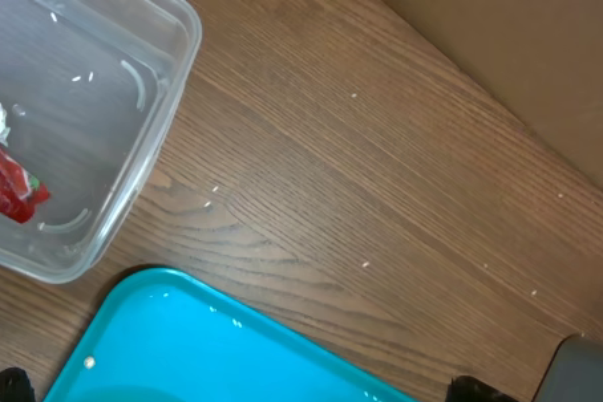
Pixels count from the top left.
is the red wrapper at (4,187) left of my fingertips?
Yes.

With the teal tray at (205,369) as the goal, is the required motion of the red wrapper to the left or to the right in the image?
Right.

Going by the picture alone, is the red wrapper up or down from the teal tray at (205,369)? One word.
Up.

